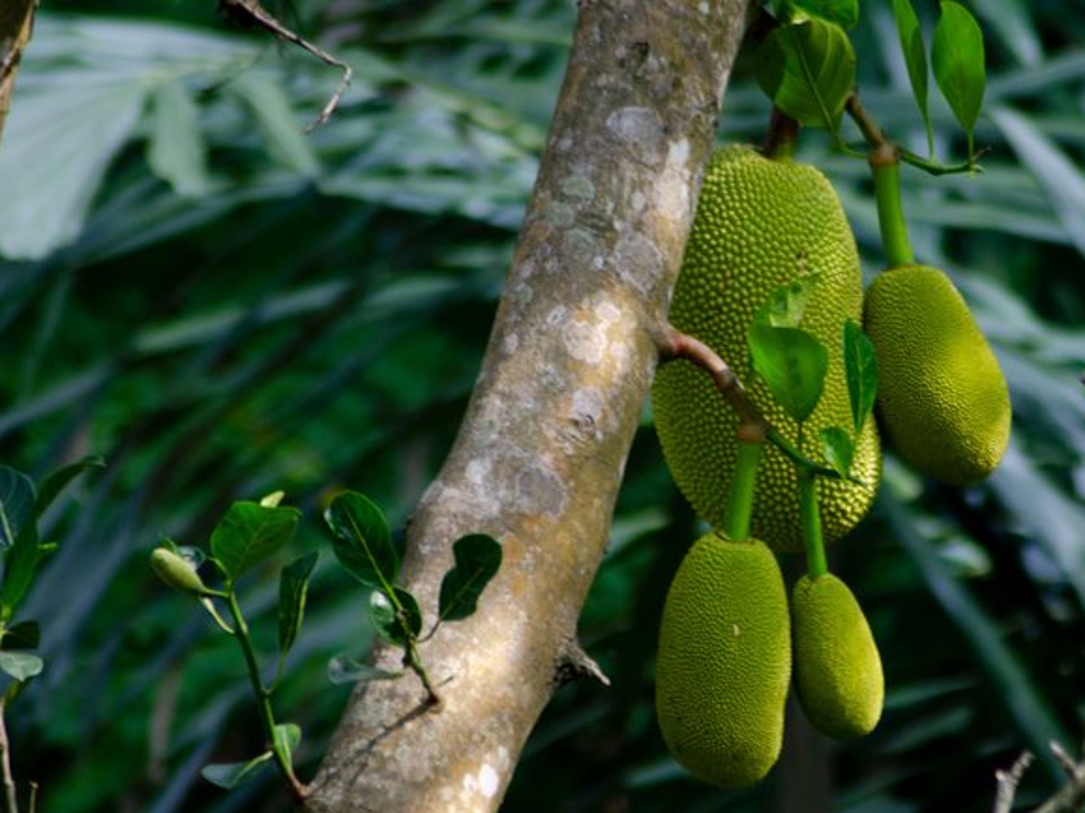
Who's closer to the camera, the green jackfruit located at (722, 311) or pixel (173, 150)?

The green jackfruit located at (722, 311)

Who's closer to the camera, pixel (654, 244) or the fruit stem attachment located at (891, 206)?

Pixel (654, 244)

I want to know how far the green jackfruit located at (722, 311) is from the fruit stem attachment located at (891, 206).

0.19 meters

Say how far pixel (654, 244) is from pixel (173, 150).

1.52 meters

